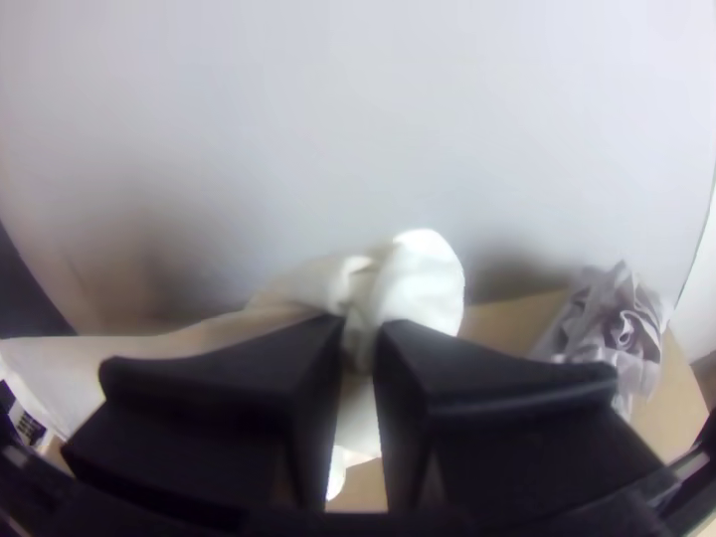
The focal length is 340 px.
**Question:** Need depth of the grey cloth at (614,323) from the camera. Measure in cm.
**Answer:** 29.9 cm

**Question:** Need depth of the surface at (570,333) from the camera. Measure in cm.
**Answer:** 38.2 cm

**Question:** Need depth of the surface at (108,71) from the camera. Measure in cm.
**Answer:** 44.6 cm

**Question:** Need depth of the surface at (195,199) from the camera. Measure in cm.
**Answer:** 61.5 cm

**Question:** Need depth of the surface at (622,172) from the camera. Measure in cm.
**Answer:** 45.9 cm

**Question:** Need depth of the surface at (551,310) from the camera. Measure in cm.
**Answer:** 46.9 cm

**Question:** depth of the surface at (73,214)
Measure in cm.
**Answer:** 70.8 cm

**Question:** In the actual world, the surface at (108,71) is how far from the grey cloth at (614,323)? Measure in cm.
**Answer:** 89.9 cm

